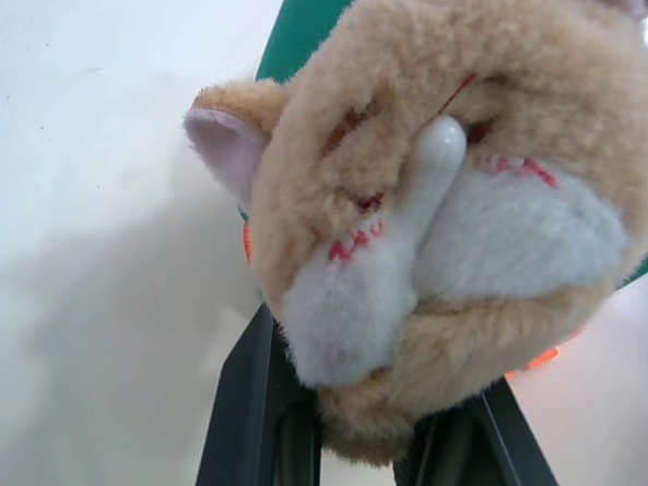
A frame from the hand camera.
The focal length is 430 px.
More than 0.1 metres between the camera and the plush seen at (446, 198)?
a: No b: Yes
a
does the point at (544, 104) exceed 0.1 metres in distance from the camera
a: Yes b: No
b
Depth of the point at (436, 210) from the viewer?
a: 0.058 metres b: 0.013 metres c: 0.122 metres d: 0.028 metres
a
